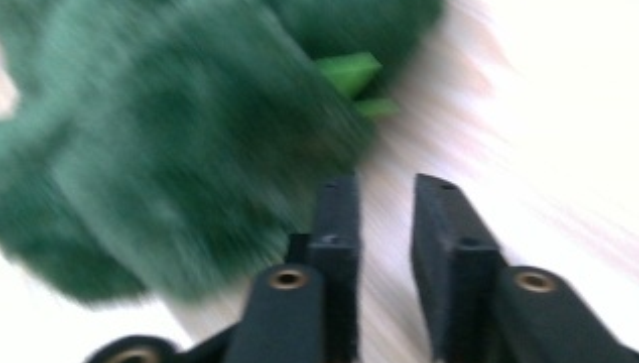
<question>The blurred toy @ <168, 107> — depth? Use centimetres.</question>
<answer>11.0</answer>
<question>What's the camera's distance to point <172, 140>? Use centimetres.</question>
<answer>11.0</answer>
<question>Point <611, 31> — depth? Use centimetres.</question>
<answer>16.4</answer>
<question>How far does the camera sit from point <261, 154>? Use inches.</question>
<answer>4.7</answer>
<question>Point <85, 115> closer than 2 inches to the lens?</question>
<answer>no</answer>
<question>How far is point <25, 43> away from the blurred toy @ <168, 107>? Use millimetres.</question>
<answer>52</answer>
